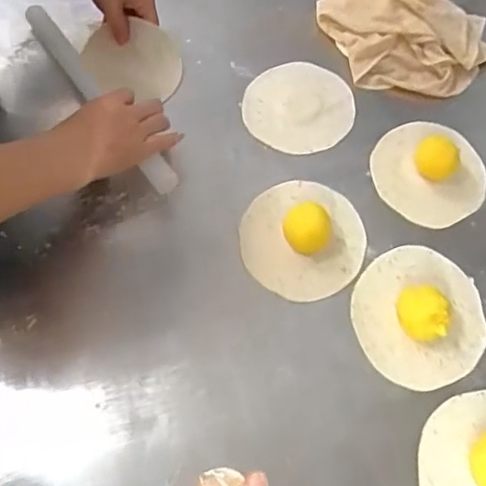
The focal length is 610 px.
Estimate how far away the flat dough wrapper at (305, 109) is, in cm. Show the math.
Opposite edges: (240, 109), (355, 109)
Real span: about 14.0 cm
Span in the image = 355 - 240 = 115 px
Distance from the camera = focal length * real span / span in the image = 610 * 14.0 / 115 = 74.3 cm
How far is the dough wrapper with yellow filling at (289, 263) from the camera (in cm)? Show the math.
Opposite edges: (239, 243), (367, 243)
Real span: about 13.6 cm
Span in the image = 367 - 239 = 128 px
Distance from the camera = focal length * real span / span in the image = 610 * 13.6 / 128 = 64.8 cm
